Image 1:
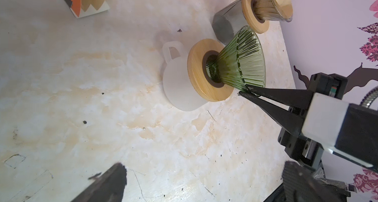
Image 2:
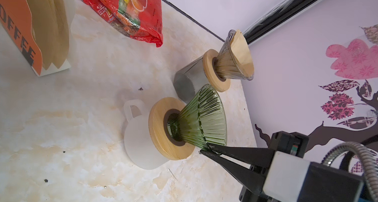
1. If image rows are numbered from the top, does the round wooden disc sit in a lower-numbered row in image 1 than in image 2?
Yes.
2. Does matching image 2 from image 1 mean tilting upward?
Yes.
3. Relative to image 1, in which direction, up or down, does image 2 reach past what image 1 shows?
Up.
